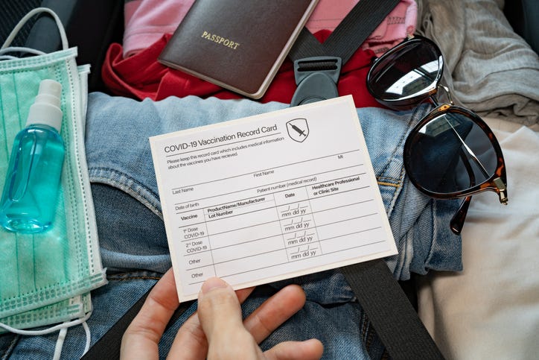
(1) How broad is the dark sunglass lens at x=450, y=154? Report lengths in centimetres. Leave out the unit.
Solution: 5.3
